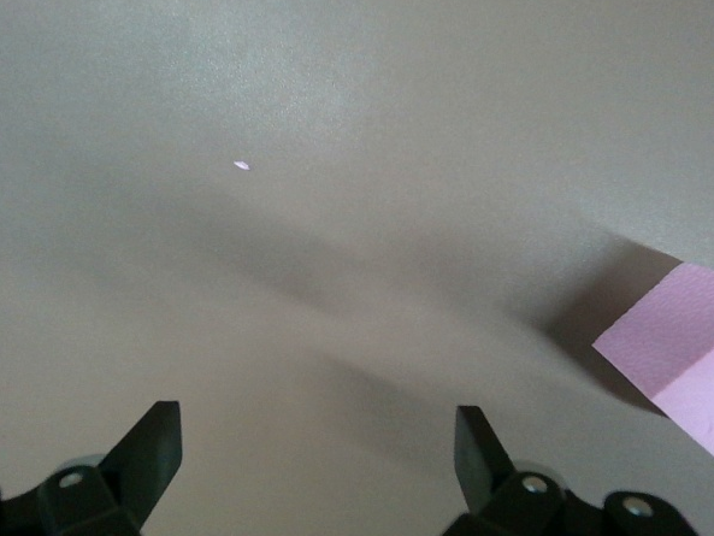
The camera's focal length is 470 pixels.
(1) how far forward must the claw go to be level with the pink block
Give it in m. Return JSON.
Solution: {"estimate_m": 0.032}
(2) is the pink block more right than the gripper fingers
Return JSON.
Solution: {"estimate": true}
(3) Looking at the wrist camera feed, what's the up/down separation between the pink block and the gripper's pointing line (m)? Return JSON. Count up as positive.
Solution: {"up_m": 0.021}
